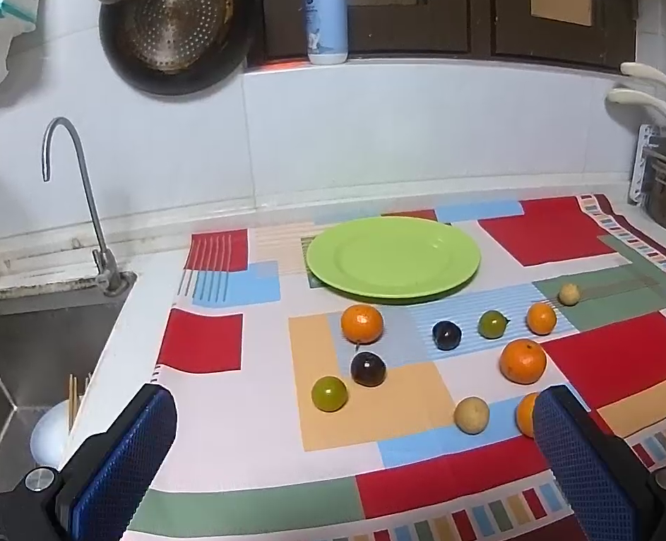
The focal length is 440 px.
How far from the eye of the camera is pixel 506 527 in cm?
23.1

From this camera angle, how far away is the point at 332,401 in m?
0.335

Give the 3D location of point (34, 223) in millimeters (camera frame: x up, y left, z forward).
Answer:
(76, 500, 597)

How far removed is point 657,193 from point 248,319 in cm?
71.8

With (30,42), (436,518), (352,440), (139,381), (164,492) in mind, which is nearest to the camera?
(436,518)

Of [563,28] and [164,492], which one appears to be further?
[563,28]

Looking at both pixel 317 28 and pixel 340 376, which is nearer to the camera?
pixel 340 376

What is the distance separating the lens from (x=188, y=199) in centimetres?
62.6

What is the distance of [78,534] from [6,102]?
27.76 inches

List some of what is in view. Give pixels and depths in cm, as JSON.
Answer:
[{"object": "colourful patchwork cloth", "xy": [614, 364], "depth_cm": 35.0}, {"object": "soap bottle", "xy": [325, 8], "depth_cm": 52.2}, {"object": "bare green plate", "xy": [394, 258], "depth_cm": 55.8}]

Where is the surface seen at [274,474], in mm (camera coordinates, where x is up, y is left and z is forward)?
(-147, 44, 289)

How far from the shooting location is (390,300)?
18.90 inches

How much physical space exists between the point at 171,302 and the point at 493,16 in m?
0.662

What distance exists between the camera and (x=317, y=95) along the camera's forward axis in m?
0.579

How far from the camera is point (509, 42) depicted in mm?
628

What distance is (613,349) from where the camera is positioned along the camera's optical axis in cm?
36.8

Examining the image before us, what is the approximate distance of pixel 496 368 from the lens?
0.370m

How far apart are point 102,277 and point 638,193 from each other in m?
0.937
